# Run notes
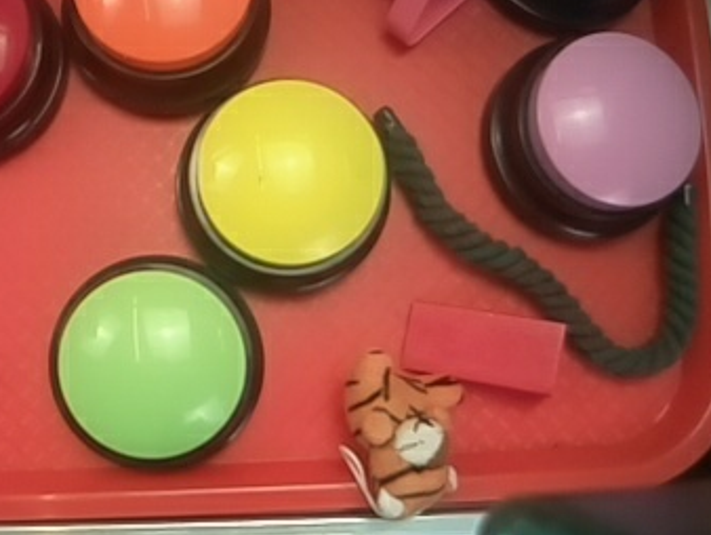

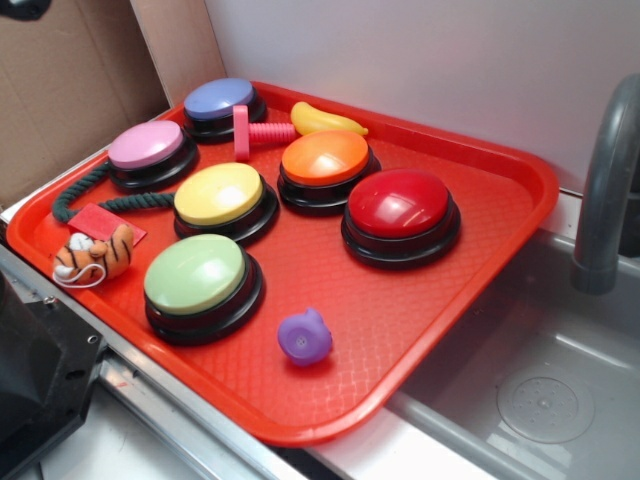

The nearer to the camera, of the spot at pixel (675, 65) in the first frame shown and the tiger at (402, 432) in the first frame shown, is the tiger at (402, 432) in the first frame shown.
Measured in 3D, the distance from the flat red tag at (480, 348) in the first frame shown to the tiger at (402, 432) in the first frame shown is 0.057 metres.
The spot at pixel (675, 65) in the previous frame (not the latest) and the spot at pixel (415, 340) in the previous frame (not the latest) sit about 0.153 metres from each other.
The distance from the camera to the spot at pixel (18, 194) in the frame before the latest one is 0.279 metres.
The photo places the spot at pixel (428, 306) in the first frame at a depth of 0.302 metres.
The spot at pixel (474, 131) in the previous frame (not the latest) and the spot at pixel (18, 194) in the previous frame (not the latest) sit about 0.198 metres from each other.
